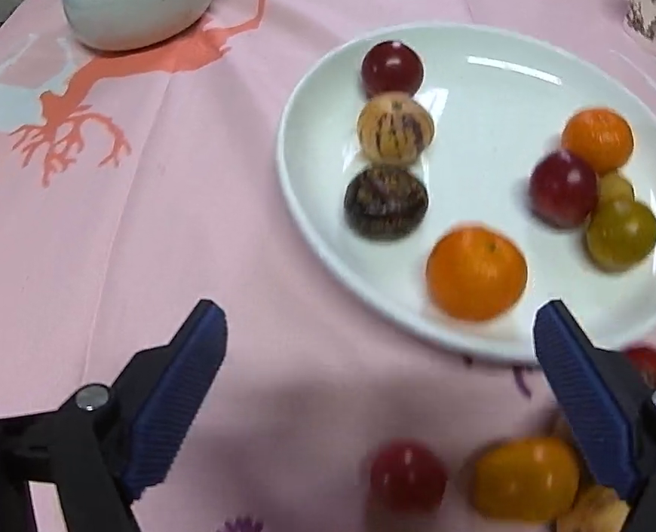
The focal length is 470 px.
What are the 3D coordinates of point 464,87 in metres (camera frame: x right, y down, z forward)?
(0.094, -0.123, 0.294)

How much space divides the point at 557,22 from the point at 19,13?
560 millimetres

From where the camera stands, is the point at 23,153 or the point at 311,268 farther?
the point at 23,153

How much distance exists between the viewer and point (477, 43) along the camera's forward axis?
30.0cm

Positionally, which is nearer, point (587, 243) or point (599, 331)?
point (599, 331)

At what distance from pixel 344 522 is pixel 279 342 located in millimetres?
86

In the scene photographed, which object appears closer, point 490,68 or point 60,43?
point 490,68

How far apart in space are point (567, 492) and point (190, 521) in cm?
14.9

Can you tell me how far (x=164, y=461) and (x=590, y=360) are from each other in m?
0.089

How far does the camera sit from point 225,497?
17.6 cm

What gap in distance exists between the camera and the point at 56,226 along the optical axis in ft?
0.772

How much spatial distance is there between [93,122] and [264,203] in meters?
0.143

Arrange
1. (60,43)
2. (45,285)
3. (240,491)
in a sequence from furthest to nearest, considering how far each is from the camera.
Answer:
(60,43) > (45,285) > (240,491)

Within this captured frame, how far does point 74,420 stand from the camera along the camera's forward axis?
7.3 centimetres

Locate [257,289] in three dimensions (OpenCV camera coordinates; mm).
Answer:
(-34, 12, 224)

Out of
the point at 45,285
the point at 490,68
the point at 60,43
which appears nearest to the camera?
the point at 45,285

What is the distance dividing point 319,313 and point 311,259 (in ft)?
0.098

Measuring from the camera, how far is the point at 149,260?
0.751 feet

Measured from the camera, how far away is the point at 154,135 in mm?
273

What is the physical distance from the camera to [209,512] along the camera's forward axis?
6.76 inches

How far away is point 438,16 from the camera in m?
0.346

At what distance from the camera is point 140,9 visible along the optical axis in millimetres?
295

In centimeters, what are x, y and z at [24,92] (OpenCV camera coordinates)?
(-24.9, -12.3, 29.4)
